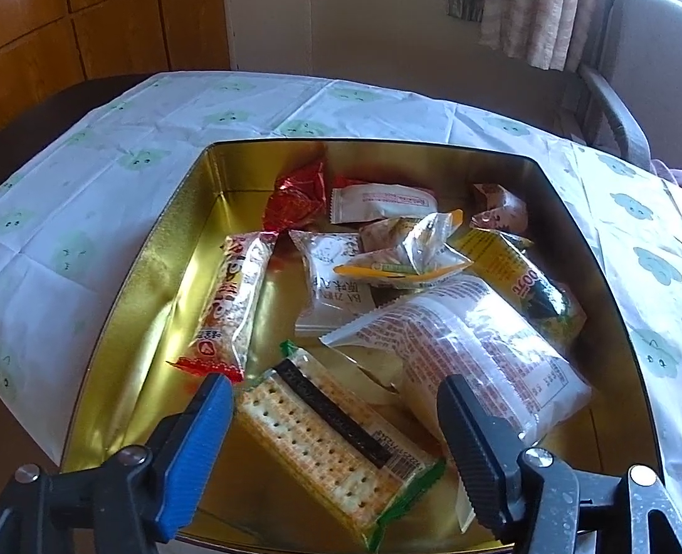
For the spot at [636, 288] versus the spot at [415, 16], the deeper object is the spot at [415, 16].
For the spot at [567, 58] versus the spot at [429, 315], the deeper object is the spot at [567, 58].
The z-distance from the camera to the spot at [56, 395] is 19.5 centimeters.
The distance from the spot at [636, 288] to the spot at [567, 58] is 101.8 centimeters.
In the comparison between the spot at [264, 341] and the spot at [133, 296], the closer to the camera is the spot at [133, 296].
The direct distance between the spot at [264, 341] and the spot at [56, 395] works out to 15.0 centimeters.
